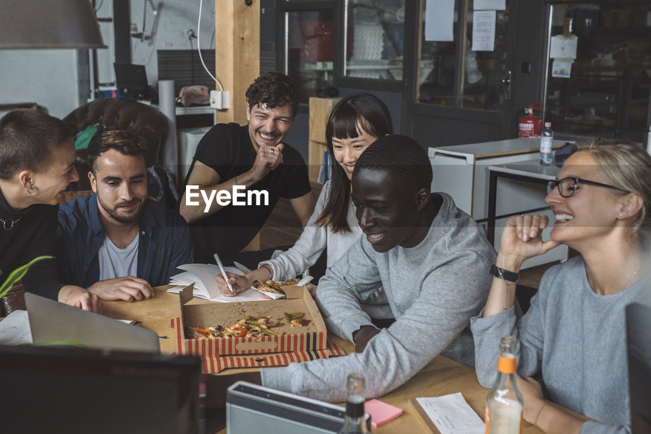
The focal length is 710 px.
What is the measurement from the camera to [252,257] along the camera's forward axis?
301cm

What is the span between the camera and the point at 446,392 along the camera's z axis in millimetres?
1571

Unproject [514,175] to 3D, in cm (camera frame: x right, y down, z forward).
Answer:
(105, -23, 399)

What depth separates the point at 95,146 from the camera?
2.45 m

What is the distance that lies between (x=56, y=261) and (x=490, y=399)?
63.4 inches

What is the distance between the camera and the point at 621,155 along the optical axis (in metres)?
1.66

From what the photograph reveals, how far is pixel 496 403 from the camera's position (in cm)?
124

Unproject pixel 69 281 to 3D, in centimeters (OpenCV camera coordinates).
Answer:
(-85, 22, 235)

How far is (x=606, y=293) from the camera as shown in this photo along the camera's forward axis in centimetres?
158

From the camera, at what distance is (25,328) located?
70.0 inches

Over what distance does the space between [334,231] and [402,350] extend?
3.43 ft

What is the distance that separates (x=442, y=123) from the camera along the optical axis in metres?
6.09

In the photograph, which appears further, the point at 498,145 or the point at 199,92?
the point at 199,92

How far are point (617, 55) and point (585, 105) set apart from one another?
0.41 meters

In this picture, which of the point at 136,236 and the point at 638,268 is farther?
the point at 136,236

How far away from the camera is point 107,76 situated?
7.91 metres

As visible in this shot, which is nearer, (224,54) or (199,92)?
(224,54)

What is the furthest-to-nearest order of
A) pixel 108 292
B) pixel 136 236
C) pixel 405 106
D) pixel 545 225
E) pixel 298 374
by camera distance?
pixel 405 106
pixel 136 236
pixel 108 292
pixel 545 225
pixel 298 374

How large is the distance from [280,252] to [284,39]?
561 centimetres

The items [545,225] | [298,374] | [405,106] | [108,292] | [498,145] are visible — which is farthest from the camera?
[405,106]

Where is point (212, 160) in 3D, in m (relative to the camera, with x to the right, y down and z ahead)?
(-0.49, -0.24, 3.05)

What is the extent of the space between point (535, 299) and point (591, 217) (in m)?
0.24

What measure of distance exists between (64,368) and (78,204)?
1870 millimetres
